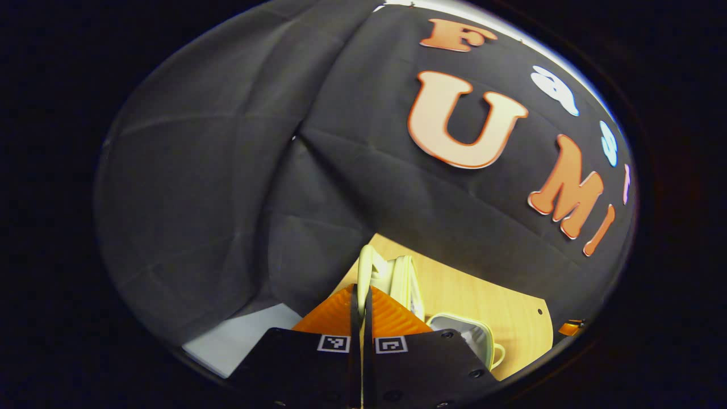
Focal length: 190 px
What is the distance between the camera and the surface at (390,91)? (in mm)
Seen from the camera, the surface at (390,91) lies at a depth of 489mm.
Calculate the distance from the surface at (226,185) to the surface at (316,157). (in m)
The distance from the surface at (226,185) to the surface at (316,157) is 0.354m.
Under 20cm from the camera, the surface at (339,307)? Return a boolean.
true
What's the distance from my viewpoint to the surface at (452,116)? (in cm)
In camera coordinates, the surface at (452,116) has a depth of 46.2cm.
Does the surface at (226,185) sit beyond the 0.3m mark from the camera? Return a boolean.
true
